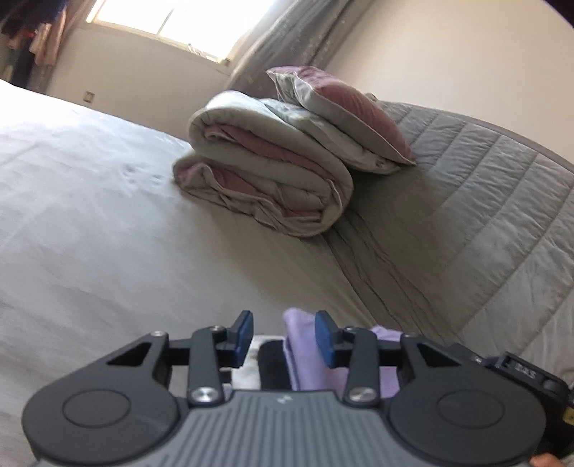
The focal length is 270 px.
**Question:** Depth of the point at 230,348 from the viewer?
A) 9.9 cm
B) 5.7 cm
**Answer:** A)

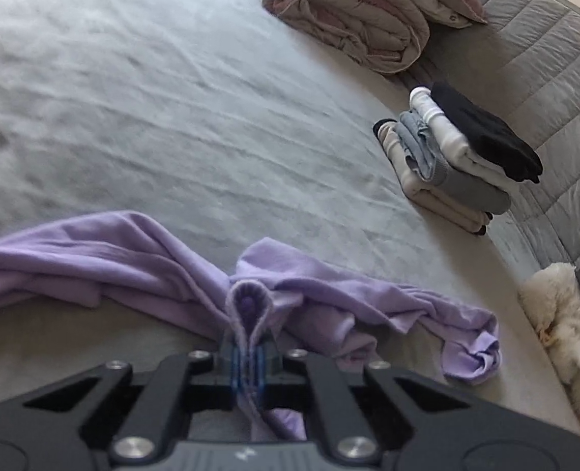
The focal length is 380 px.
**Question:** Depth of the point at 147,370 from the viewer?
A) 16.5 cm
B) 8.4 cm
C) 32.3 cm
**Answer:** A)

